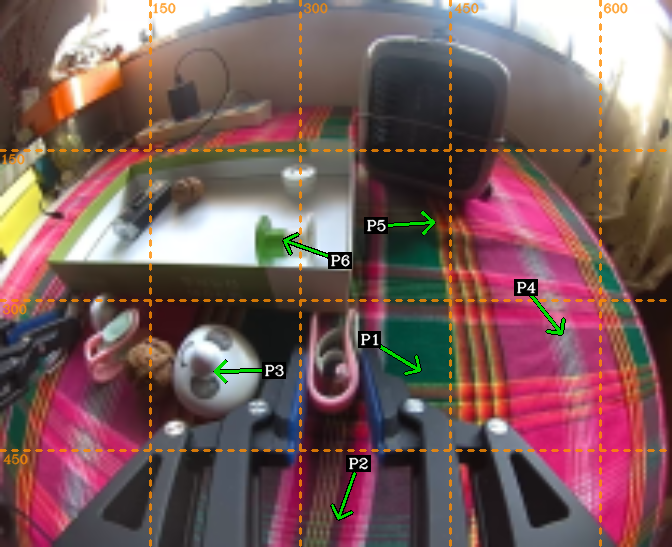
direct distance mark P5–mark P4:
4.9 in
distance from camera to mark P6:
5.8 in
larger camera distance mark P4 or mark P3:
Mark P4
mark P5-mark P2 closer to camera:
Mark P2
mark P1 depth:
4.9 in
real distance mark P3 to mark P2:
3.2 in
